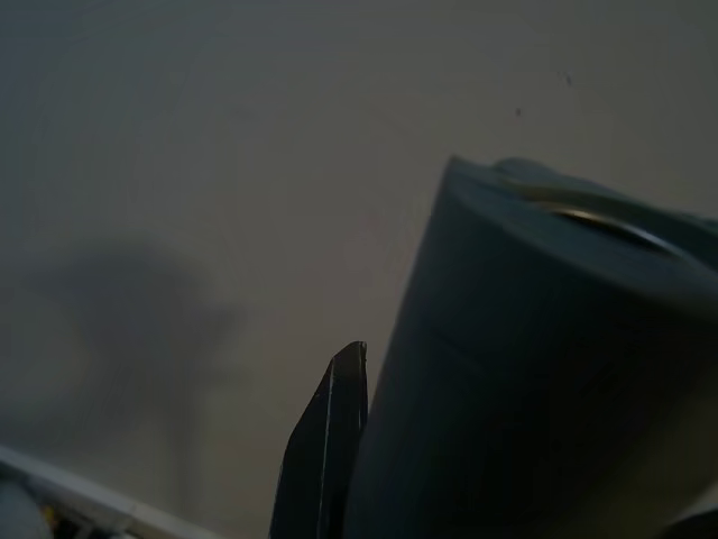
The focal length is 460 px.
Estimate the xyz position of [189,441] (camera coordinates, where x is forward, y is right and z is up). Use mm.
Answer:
(413, -154, -162)

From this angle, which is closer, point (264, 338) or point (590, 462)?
point (590, 462)

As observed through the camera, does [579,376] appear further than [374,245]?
No

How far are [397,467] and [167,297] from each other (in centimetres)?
28.7

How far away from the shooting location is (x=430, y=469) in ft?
0.22

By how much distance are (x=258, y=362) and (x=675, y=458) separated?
29.0 cm

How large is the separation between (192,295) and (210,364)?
0.07 m

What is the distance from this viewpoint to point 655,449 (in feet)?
0.25

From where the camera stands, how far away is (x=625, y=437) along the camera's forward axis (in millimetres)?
68

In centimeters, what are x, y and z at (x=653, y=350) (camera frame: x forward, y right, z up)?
(6.7, 4.3, -1.3)

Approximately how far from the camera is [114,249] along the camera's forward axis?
0.30 m

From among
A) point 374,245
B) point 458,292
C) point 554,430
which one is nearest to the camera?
point 554,430

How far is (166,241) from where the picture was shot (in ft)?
0.96

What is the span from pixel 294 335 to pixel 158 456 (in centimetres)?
23.1

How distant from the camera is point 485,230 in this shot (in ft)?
0.28

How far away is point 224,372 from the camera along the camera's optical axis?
1.163 feet

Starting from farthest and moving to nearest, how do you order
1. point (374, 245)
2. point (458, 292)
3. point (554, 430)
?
point (374, 245) → point (458, 292) → point (554, 430)

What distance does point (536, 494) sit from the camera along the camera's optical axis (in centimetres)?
6.6

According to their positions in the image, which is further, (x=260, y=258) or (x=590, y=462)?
(x=260, y=258)

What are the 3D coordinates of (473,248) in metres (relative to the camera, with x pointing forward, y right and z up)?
(0.088, 0.022, 0.003)

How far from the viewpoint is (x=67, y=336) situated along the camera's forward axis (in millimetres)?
360

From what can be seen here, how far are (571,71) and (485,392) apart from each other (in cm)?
18.0
